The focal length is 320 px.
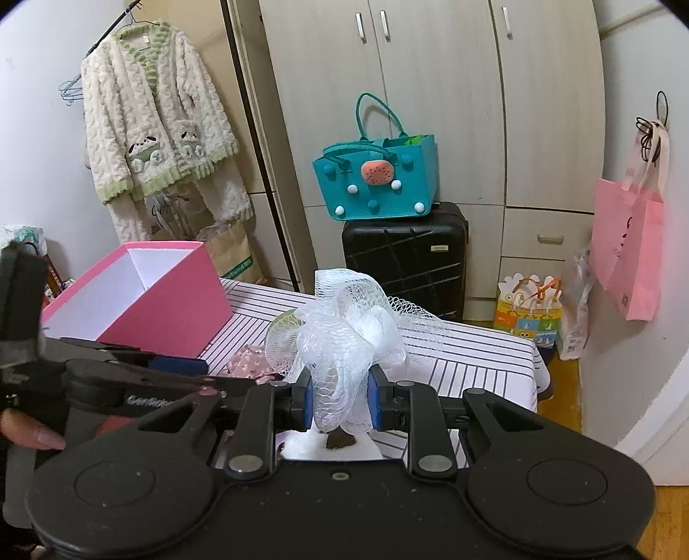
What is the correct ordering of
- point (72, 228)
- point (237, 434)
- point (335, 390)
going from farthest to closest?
point (72, 228) → point (335, 390) → point (237, 434)

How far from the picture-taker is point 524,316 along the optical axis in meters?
0.93

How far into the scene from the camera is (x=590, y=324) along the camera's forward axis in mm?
809

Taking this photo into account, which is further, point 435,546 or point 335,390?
point 335,390

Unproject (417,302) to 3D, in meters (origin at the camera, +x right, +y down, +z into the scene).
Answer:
(0.226, 0.011, 0.922)

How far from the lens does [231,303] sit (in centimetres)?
42.0

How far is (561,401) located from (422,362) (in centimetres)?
92.8

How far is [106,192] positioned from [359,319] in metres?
0.98

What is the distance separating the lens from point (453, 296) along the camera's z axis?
886mm

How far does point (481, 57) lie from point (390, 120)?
1.116 ft

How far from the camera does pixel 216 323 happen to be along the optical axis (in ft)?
1.22

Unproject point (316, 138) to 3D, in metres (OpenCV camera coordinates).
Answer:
(-0.074, -0.506, 0.925)

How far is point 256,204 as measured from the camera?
129.0 centimetres

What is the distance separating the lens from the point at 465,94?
0.71 meters

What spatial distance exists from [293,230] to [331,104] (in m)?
0.60

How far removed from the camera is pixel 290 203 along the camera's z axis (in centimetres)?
122.4

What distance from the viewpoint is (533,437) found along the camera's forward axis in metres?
0.06

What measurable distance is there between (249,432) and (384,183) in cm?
77.6

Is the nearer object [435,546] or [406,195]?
[435,546]

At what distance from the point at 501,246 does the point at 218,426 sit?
42.03 inches

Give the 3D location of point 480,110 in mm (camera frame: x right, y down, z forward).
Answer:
(396, -528, 728)

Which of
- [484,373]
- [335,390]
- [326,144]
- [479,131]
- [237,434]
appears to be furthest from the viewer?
[326,144]
